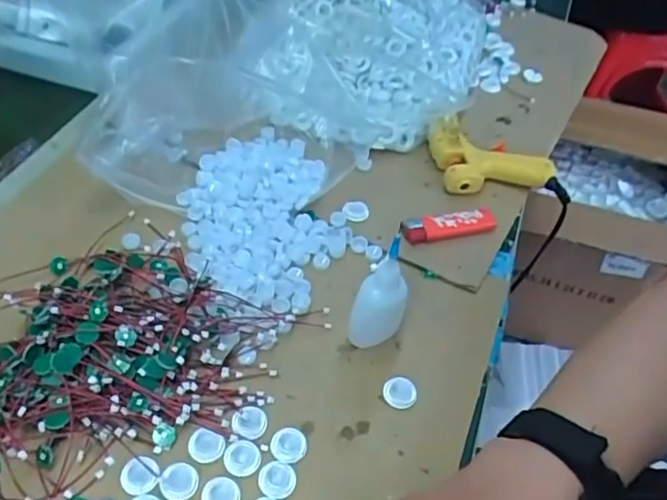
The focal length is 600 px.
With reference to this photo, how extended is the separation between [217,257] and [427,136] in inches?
9.69

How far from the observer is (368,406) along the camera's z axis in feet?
1.370

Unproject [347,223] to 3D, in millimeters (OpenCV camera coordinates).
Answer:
(12, -22, 520)

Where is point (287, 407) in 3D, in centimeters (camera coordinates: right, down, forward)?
(-3.1, 10.7, 40.8)

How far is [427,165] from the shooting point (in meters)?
0.581

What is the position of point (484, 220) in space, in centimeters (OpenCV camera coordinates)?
(13.0, -2.6, 53.0)

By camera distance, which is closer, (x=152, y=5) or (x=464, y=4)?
(x=152, y=5)

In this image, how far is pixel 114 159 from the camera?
489mm

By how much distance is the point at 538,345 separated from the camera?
1301 mm

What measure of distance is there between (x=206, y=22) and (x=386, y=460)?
1.521 ft

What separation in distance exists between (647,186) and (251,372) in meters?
1.084

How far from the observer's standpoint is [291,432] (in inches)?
15.52

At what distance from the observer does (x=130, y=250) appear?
0.472 meters

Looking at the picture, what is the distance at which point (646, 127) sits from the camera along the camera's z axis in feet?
3.854

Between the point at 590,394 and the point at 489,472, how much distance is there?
94mm

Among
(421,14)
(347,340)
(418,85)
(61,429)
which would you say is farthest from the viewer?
(421,14)

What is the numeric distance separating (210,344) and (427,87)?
13.61 inches

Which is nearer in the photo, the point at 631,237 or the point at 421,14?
the point at 421,14

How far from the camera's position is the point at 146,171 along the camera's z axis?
51.5 cm

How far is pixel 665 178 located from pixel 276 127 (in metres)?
0.962

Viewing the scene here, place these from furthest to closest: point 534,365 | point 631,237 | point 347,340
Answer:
point 534,365 → point 631,237 → point 347,340

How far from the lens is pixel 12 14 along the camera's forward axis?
58.6cm
